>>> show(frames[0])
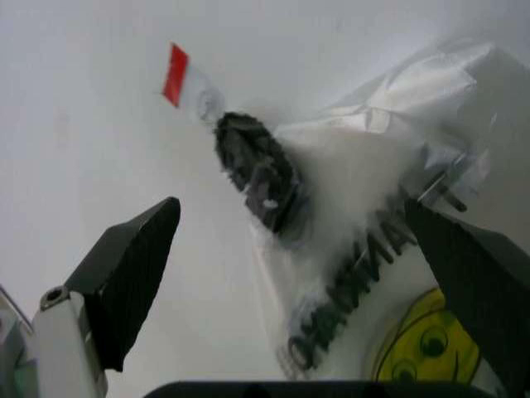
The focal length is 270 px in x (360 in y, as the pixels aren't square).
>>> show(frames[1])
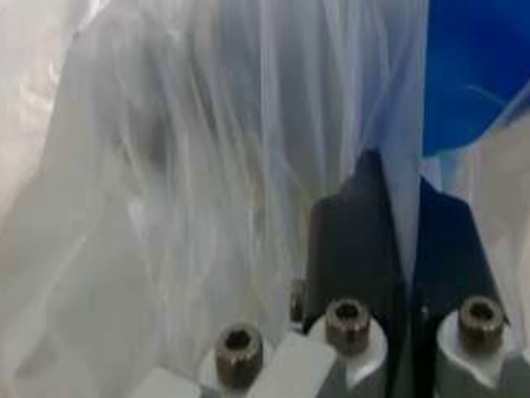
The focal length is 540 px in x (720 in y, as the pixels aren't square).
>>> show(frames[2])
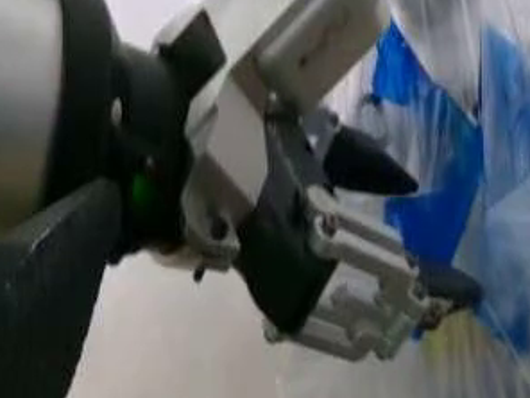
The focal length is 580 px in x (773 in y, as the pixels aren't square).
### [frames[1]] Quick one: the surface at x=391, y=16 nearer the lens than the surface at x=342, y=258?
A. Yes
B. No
B

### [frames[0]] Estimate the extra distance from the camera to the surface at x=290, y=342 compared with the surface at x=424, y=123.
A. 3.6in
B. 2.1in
A

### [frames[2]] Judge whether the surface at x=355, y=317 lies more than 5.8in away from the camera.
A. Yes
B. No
A

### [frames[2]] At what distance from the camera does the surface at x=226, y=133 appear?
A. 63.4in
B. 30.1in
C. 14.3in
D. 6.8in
D

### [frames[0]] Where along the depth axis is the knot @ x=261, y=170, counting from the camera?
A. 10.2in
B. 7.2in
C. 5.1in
A

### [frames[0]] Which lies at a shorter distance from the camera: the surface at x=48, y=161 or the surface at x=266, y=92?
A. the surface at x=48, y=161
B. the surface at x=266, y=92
B

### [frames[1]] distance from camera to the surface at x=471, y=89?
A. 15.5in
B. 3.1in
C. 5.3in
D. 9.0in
C

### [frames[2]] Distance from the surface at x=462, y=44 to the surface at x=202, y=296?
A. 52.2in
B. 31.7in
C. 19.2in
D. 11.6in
D

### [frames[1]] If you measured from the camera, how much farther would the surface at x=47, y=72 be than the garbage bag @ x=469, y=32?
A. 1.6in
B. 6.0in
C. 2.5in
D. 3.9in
D

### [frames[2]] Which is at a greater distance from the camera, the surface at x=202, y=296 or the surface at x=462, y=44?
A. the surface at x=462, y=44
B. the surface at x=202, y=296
B

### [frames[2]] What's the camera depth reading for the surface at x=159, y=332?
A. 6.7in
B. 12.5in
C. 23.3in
C

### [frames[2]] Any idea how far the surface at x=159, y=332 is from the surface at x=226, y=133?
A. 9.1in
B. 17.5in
B

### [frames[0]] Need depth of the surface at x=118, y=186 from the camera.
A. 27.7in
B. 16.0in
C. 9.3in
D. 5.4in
B

